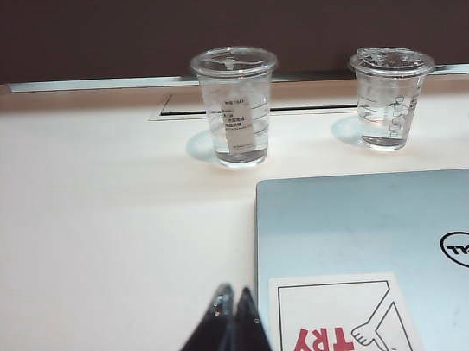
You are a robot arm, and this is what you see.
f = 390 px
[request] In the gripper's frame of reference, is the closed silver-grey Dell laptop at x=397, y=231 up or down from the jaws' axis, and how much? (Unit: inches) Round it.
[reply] Down 6 inches.
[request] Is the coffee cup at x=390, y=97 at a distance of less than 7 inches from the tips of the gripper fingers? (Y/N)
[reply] N.
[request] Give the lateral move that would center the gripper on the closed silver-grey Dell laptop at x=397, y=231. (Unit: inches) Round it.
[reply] Right 4 inches.
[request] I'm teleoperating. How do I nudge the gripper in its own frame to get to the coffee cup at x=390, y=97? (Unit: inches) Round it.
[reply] Measured from the fingertips in the end effector's frame, the coffee cup at x=390, y=97 lies 5 inches to the right, 4 inches down and 14 inches forward.
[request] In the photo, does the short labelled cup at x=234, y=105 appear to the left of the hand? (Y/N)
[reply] Y.
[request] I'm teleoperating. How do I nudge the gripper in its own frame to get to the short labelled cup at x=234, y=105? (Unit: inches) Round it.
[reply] Left 1 inch, down 3 inches and forward 13 inches.
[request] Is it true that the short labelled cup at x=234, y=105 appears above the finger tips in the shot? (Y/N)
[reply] Y.
